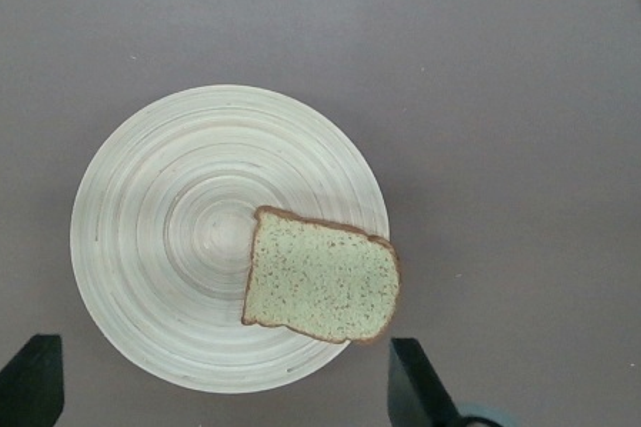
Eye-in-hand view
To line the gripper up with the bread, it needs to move 0.066 m to the right.
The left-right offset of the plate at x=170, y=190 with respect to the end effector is 0.080 m to the left.
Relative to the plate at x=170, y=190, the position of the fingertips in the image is lower.
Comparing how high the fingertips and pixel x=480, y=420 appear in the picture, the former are higher.
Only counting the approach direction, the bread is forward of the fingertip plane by 0.347 m.
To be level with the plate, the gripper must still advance 0.376 m.
